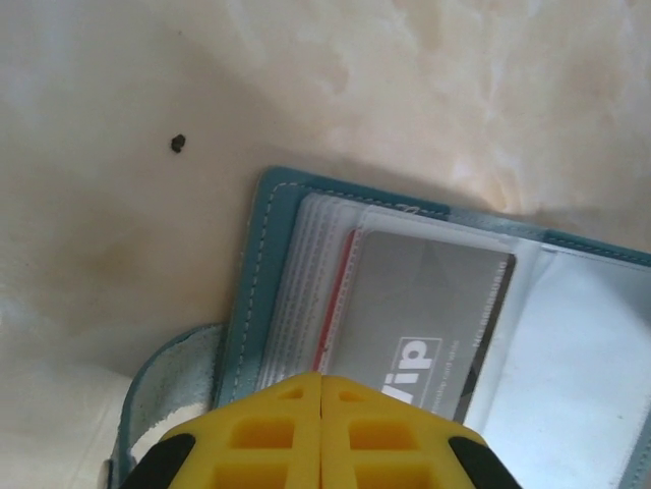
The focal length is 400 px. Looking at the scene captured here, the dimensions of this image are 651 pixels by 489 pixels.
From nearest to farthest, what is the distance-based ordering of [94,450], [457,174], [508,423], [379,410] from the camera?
[379,410] < [94,450] < [457,174] < [508,423]

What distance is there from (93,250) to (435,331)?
90mm

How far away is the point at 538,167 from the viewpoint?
5.23 inches

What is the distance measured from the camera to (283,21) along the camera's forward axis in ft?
0.291

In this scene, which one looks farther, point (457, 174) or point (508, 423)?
point (508, 423)

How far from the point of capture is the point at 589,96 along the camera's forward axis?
0.440ft

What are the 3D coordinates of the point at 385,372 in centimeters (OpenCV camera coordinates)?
(1.9, 3.5, 11.2)

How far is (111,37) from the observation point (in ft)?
0.252

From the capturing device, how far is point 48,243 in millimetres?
82

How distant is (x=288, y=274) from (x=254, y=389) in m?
0.032

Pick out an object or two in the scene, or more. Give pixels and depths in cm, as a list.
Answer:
- red-edged card (342, 295): 10.1 cm

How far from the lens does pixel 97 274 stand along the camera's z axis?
87 millimetres

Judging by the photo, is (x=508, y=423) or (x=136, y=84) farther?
(x=508, y=423)

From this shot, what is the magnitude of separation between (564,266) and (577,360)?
1.40 inches

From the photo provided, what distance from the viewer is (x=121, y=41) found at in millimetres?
78

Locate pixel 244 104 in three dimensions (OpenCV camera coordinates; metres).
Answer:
(-0.017, -0.032, 0.090)

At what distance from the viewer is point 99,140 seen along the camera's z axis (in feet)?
0.264

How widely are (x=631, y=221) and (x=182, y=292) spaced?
17.6cm
